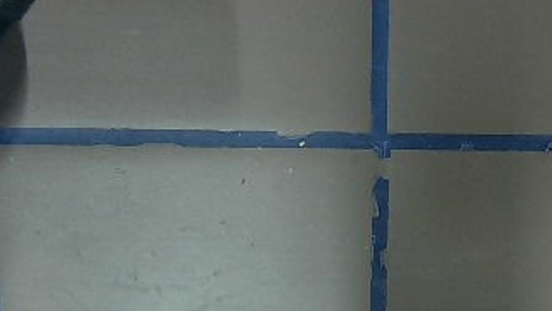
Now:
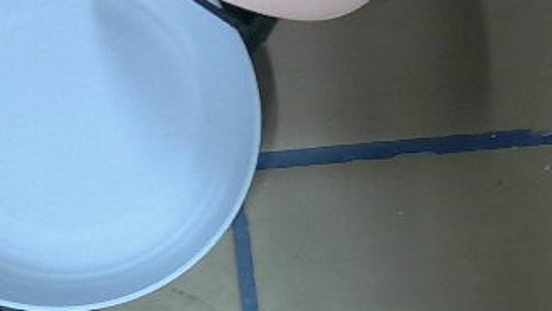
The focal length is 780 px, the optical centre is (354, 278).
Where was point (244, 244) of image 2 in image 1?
out of view
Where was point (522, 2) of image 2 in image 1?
[272, 8]
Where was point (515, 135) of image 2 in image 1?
[260, 136]
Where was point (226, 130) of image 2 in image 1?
out of view
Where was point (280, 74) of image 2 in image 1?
[30, 52]
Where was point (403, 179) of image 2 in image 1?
[147, 167]
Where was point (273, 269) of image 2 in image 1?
[14, 242]
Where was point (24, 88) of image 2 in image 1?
out of view
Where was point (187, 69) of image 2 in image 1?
out of view
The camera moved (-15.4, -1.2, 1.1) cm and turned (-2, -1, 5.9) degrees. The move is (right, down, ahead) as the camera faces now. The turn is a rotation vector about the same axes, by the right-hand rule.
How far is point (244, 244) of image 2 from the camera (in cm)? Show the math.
Match in image 1: out of view, so can't triangulate
Depth by eye ≈ 46.8 cm
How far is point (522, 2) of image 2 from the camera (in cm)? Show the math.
Match in image 1: (272, 8)
Lens distortion: small
With the camera's turn undone = (272, 8) rotated by (2, 1, -5.9) degrees = (256, -13)
Shift in x = 256 − 522 = -266 px
Pixels from centre = 256 − 354 = -98 px
Depth = (focal length × move right − pixels from centre × move ahead) / shift = (780 × (-15.4) − (-98) × 1.1) / (-266) = (-12012 − (-107.8)) / (-266) = -11904.2 / (-266) = 44.8 cm
